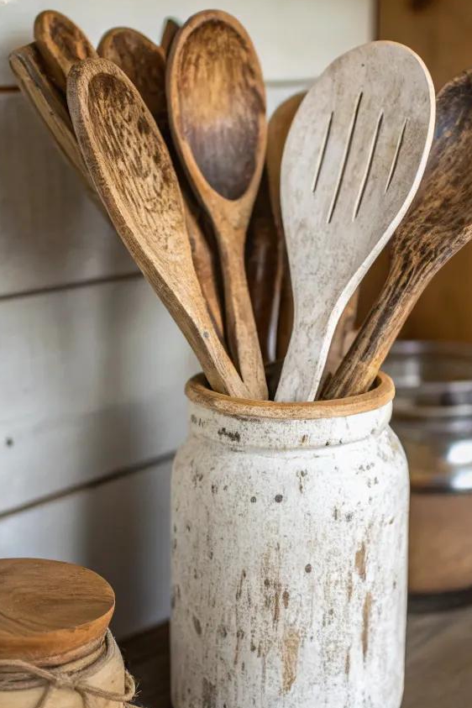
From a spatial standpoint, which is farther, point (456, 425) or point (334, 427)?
point (456, 425)

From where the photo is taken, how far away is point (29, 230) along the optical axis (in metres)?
0.82

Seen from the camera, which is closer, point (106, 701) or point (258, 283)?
point (106, 701)

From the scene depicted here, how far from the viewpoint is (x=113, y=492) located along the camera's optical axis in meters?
0.92

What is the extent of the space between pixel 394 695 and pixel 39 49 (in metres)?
0.45

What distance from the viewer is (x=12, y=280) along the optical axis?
2.68 feet

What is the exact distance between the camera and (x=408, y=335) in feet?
3.90

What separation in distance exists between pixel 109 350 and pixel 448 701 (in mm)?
343

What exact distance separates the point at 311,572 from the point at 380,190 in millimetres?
226

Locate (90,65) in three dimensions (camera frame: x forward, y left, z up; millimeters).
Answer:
(634, 76, 151)

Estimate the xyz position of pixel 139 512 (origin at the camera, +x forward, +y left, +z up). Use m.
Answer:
(0.94, 0.07, -0.12)

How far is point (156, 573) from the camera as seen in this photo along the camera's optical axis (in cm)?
96

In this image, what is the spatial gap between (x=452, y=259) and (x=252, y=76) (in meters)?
0.40

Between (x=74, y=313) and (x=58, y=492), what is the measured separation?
0.13 metres

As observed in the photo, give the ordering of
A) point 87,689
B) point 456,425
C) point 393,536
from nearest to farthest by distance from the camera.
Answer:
point 87,689 < point 393,536 < point 456,425

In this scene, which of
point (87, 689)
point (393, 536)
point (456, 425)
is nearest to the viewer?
point (87, 689)

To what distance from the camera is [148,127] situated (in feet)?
2.28

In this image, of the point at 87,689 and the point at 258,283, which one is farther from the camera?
the point at 258,283

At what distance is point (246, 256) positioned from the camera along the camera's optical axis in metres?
0.81

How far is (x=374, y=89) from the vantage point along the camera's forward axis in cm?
72

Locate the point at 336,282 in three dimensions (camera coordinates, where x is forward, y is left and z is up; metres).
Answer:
(0.72, -0.06, 0.04)

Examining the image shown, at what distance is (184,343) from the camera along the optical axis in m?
0.96

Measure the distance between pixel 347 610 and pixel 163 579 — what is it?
0.28 metres
